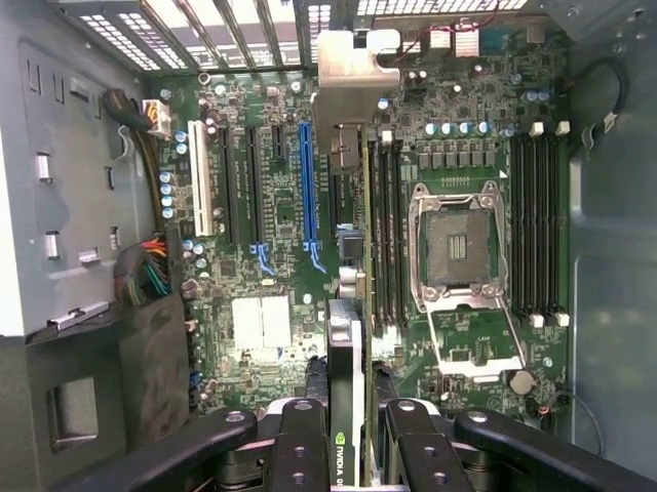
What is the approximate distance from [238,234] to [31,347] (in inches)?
6.42

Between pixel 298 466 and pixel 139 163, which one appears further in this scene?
pixel 139 163

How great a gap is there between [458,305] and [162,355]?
218 millimetres

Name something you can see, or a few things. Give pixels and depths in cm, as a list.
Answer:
- motherboard (278,269): 32.1 cm
- gpu (346,405): 13.4 cm

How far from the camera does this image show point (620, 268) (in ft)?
0.881

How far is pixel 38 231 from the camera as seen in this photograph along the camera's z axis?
19.0 cm

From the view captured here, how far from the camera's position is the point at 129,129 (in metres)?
0.279

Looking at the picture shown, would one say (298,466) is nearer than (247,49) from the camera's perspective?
Yes

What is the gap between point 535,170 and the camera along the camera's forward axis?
31.6 centimetres

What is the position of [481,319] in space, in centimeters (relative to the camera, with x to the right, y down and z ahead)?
(12.6, 5.6, 32.8)

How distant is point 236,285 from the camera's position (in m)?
0.321

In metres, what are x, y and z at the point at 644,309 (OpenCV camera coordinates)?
(0.197, 0.036, 0.248)

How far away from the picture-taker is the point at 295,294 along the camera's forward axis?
0.323 m

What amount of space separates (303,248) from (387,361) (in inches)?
4.50

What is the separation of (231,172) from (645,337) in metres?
0.301

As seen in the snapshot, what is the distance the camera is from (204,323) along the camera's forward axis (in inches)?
12.74

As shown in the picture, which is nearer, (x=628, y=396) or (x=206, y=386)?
(x=628, y=396)

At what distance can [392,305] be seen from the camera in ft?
1.057
